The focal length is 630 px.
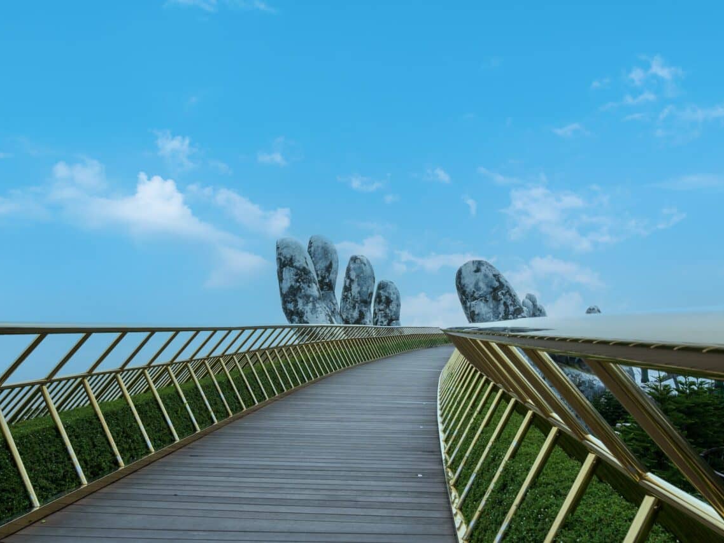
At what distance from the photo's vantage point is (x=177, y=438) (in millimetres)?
8097

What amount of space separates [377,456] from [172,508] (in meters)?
2.63

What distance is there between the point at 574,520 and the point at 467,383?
568cm

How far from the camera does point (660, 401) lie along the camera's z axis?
6668mm

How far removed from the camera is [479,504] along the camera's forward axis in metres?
4.38

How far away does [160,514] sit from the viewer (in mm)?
5058

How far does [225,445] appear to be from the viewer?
786cm

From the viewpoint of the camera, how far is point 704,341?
3.95 ft

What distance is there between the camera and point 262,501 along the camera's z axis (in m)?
5.38

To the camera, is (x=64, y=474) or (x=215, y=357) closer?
(x=64, y=474)

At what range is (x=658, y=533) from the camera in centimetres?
246

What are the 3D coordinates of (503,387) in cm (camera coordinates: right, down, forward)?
(120, 98, 533)

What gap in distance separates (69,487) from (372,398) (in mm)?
7065

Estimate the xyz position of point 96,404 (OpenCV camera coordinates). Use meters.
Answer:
(-2.75, 1.38, 6.59)

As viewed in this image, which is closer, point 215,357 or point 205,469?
point 205,469

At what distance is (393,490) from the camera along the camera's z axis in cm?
573

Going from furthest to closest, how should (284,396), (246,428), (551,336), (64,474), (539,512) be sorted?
1. (284,396)
2. (246,428)
3. (64,474)
4. (539,512)
5. (551,336)

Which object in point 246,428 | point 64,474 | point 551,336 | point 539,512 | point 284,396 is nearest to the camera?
point 551,336

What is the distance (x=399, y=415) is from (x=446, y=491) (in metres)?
4.59

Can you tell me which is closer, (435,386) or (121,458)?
(121,458)

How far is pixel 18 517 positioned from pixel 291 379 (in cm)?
959

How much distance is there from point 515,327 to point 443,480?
11.1 feet

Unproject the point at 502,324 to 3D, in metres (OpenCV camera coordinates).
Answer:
(0.92, 0.35, 4.15)
